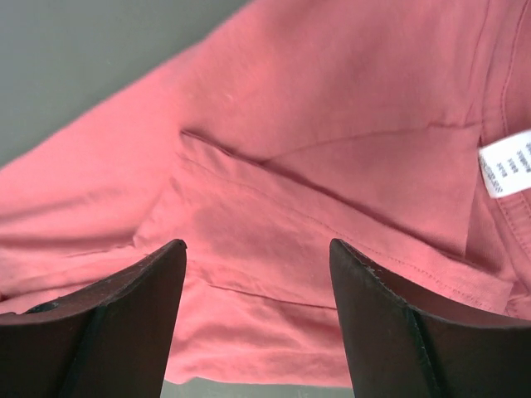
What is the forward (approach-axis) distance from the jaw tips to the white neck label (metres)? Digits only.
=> 0.023
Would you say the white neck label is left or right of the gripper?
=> right
